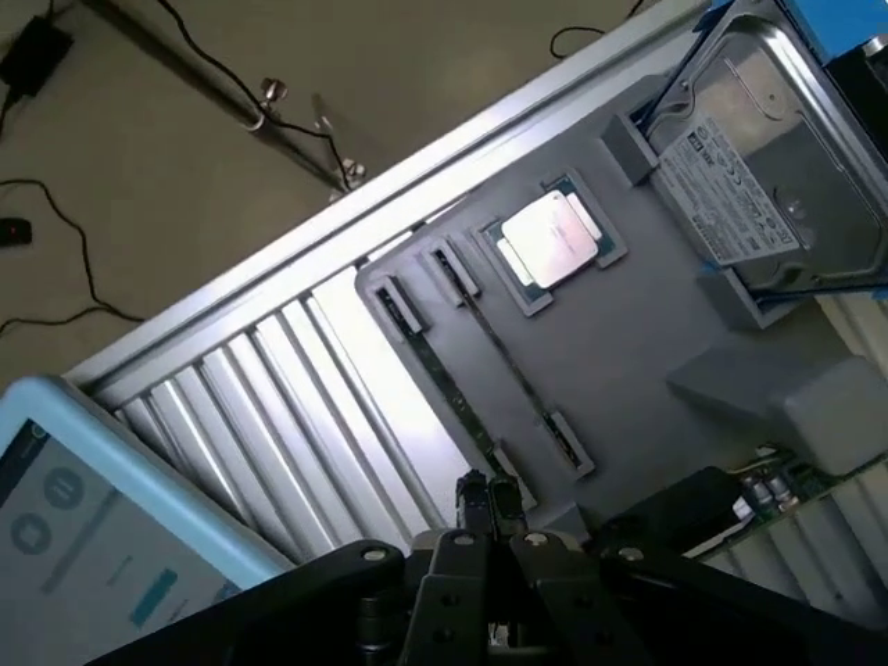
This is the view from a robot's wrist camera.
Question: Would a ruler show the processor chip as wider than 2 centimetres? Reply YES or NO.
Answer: YES.

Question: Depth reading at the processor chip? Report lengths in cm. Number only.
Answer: 28.7

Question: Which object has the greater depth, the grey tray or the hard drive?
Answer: grey tray

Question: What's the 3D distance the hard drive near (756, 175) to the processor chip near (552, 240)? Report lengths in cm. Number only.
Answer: 10.8

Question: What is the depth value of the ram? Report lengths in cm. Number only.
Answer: 30.9

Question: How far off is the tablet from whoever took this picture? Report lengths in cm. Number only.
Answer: 30.2

